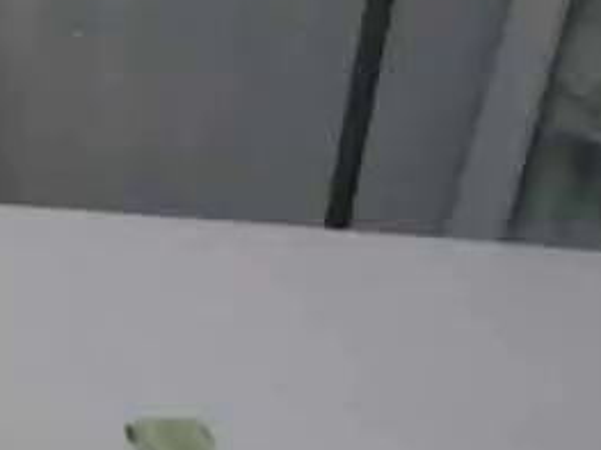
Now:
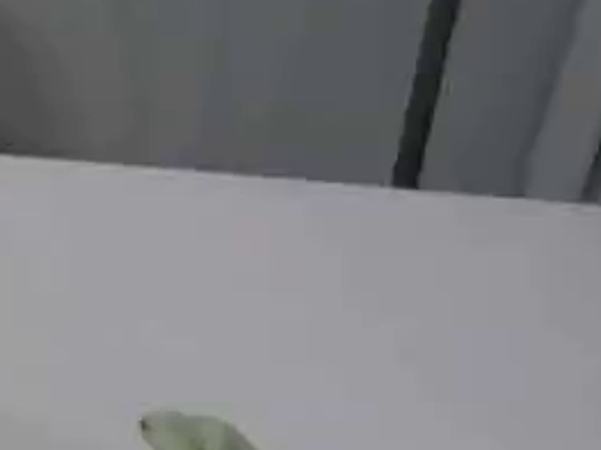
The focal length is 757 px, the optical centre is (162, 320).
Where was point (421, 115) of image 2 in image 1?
[353, 147]
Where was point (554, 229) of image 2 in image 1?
[489, 266]
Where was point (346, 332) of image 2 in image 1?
[288, 381]
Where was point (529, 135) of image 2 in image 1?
[456, 166]
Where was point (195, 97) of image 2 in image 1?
[130, 130]
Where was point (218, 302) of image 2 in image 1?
[154, 353]
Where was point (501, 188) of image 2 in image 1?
[432, 217]
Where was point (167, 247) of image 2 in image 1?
[101, 294]
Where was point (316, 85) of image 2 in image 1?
[250, 118]
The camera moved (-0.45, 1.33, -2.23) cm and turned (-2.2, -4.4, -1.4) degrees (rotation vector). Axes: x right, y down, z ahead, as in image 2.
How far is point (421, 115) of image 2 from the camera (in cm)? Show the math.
Match in image 1: (353, 147)
Lens distortion: small
Corrected for the turn = (353, 147) rotated by (2.2, 4.4, 1.4) degrees = (423, 117)
Disparity in x = 423 - 421 = 2 px, too small to triangulate
Depth by eye ≈ 179.3 cm
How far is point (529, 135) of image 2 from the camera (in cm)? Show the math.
Match in image 1: (456, 166)
Lens distortion: small
Corrected for the turn = (456, 166) rotated by (2.2, 4.4, 1.4) degrees = (532, 138)
Disparity in x = 532 - 529 = 3 px, too small to triangulate
Depth by eye ≈ 179.6 cm
